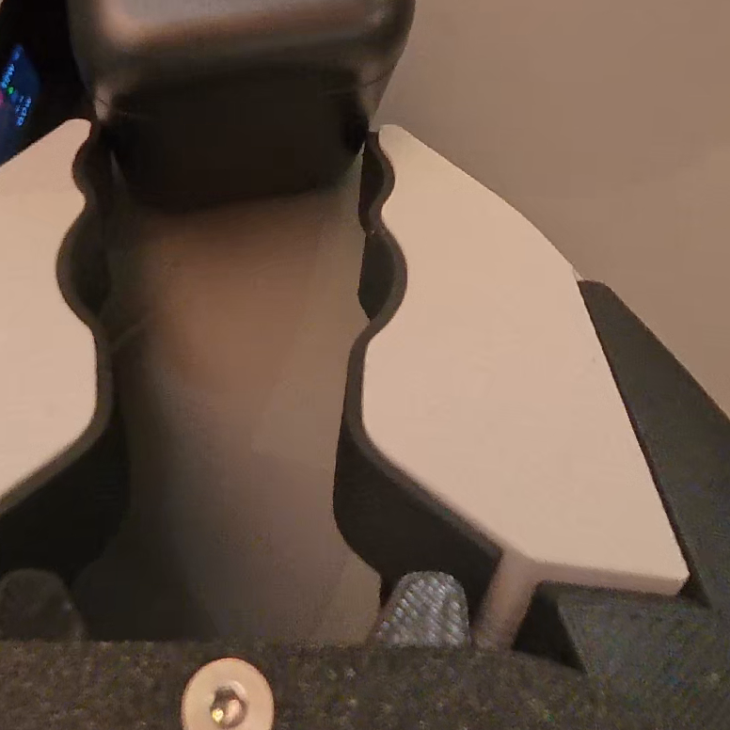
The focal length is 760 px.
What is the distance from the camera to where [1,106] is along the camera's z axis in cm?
10.7

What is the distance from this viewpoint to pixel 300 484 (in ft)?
0.472

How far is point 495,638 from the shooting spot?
0.075 m

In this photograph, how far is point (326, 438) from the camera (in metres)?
0.146

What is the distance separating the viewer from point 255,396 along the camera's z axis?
0.144 metres

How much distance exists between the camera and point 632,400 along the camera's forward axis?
0.085 metres

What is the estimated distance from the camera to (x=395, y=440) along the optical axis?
7.7 centimetres

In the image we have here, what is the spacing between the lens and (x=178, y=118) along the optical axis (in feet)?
0.332

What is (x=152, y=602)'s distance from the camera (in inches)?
5.42
